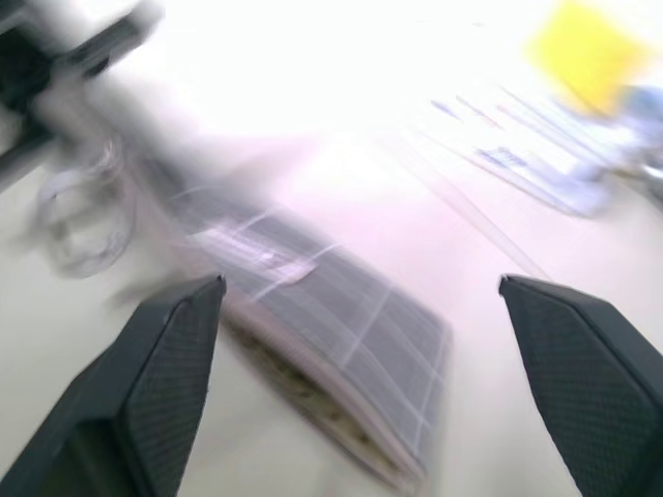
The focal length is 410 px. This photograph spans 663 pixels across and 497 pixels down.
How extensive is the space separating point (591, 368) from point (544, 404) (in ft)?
0.06

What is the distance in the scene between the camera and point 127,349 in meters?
0.06

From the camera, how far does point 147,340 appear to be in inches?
2.59

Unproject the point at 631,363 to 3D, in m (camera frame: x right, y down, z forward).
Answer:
(0.046, 0.017, 0.061)

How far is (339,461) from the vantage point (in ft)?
0.62

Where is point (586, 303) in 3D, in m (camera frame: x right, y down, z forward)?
(0.048, 0.010, 0.074)

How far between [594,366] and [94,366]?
80 millimetres

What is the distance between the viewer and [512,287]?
0.319 ft

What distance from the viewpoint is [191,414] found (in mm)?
79

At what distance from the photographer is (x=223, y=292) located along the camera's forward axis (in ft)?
0.35

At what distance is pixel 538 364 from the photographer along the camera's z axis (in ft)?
0.28

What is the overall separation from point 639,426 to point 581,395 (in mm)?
12

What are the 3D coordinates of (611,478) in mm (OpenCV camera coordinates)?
(45, 37, 65)

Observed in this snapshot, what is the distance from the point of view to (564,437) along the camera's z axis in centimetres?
7.6

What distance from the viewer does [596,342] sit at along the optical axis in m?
0.07
